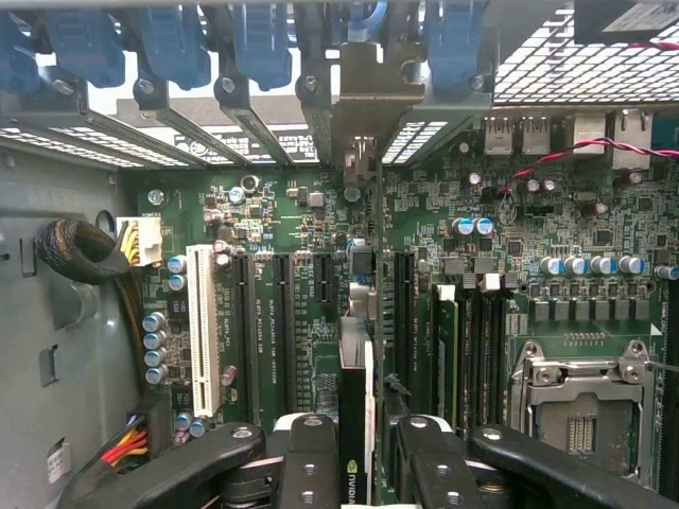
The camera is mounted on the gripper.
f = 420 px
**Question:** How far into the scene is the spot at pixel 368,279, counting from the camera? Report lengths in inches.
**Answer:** 6.2 inches

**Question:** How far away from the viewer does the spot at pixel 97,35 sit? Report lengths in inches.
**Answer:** 3.5 inches

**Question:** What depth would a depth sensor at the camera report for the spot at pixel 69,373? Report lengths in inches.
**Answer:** 6.7 inches

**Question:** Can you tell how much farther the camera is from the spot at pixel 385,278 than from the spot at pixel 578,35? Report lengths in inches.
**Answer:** 5.1 inches

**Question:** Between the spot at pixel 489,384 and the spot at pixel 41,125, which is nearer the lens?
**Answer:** the spot at pixel 41,125

